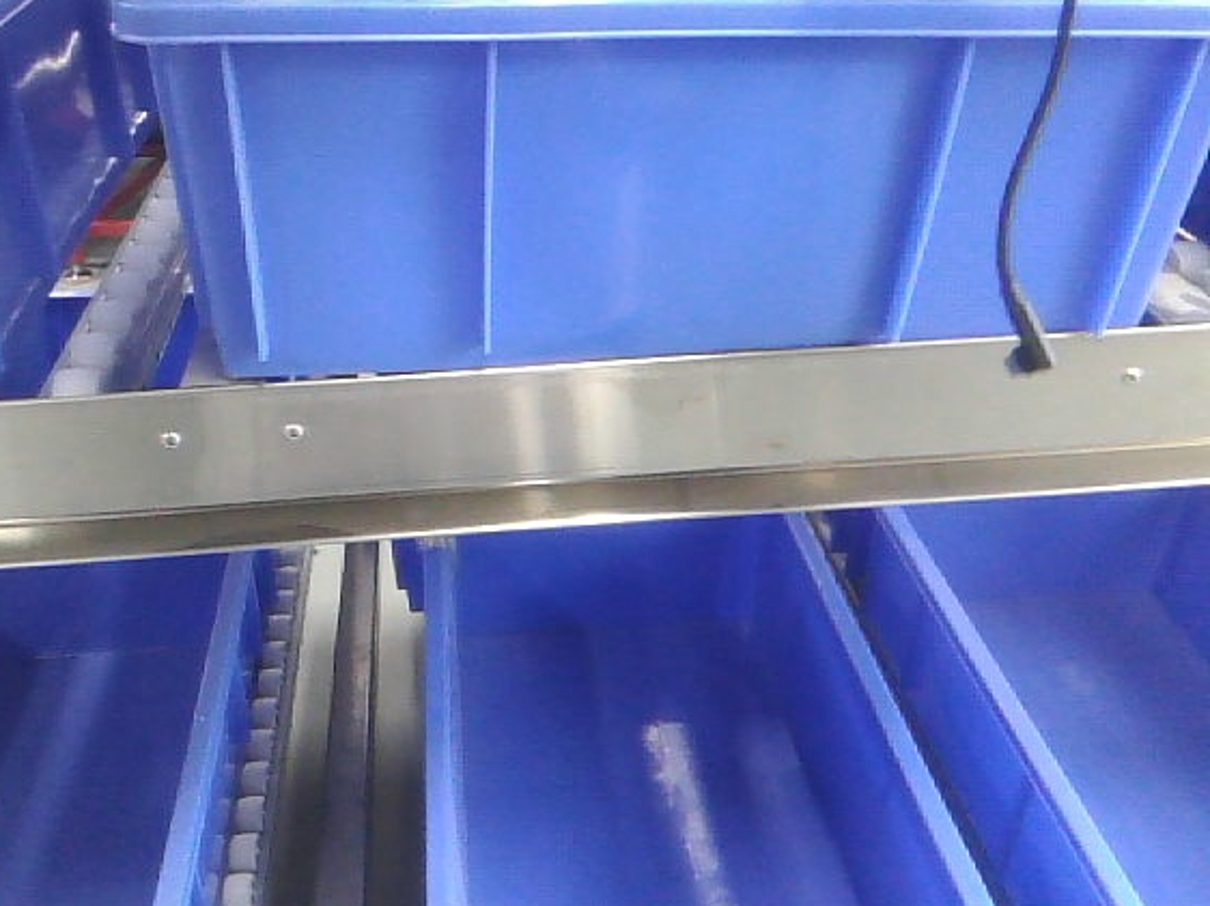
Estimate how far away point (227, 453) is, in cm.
50.2
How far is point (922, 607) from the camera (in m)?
0.941
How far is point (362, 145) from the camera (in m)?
0.435
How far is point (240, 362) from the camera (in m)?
0.482
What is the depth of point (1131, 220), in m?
0.483
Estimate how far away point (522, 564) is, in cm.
105.3
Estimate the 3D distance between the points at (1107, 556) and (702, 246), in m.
0.853
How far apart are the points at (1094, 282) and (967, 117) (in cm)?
11.2
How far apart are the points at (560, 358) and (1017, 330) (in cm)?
22.4
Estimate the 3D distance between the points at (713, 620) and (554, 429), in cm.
64.4
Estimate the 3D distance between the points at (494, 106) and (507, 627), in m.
0.755
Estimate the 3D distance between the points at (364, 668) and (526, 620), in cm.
17.2
